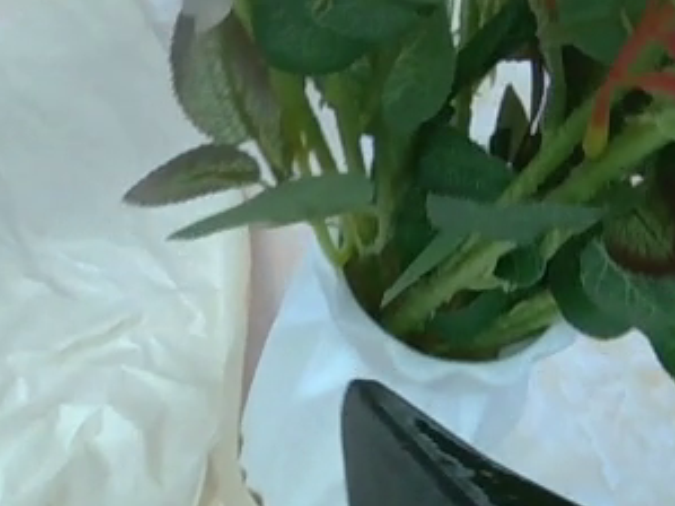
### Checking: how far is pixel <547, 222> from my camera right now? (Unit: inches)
7.2 in

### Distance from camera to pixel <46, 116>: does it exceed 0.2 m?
yes

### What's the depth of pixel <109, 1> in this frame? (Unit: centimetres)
58.8 cm

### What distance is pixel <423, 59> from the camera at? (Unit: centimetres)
19.4 cm

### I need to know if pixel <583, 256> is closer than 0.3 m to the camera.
yes

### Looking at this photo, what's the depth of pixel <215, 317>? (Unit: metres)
0.495 m

